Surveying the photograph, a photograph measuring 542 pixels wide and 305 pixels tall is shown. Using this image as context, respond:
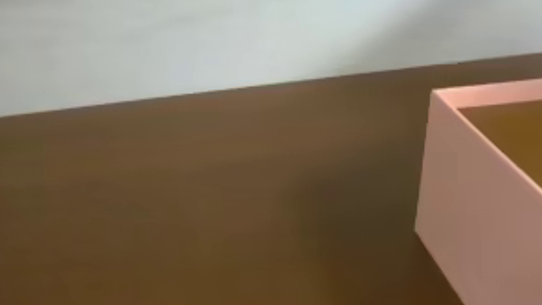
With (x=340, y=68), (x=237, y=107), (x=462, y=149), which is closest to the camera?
(x=462, y=149)

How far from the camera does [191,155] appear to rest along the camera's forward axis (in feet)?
1.665

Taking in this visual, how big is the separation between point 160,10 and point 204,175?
0.653 ft

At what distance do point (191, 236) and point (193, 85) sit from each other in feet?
0.837

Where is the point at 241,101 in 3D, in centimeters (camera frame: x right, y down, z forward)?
(-3.1, -5.0, 60.1)

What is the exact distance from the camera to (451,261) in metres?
0.358

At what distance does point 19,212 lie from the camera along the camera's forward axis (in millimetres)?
441

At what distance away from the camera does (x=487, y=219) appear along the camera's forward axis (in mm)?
308

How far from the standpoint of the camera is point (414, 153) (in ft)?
1.629

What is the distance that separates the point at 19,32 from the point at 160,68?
5.60 inches

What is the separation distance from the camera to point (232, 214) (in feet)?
1.412

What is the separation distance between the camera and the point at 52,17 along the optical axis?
22.24 inches

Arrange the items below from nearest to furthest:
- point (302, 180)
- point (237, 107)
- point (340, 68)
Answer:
point (302, 180) → point (237, 107) → point (340, 68)

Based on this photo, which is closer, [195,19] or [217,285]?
[217,285]

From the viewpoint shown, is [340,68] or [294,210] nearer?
[294,210]

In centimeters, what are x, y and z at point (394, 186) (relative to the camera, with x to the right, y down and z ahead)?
(9.1, 2.6, 45.5)

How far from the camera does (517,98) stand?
357mm

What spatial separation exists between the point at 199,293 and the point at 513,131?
8.33 inches

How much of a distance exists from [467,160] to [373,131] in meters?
0.214

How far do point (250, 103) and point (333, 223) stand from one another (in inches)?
8.52

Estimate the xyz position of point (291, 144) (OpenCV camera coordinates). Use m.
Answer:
(0.016, -0.007, 0.521)

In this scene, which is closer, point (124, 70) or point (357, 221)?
point (357, 221)

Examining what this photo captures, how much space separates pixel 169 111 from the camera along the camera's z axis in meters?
0.590
